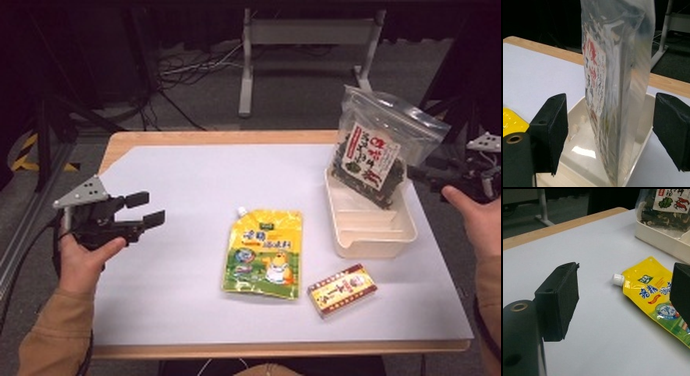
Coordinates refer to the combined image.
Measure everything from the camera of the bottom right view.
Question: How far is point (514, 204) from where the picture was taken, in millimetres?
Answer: 2025 millimetres

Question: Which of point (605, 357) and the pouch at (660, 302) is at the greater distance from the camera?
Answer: the pouch at (660, 302)

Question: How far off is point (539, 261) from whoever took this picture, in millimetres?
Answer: 371 millimetres

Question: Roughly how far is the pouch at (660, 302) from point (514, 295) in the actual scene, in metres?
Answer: 0.251 metres

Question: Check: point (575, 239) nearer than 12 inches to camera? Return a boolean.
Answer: false

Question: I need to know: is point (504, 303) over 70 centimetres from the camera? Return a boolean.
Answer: false

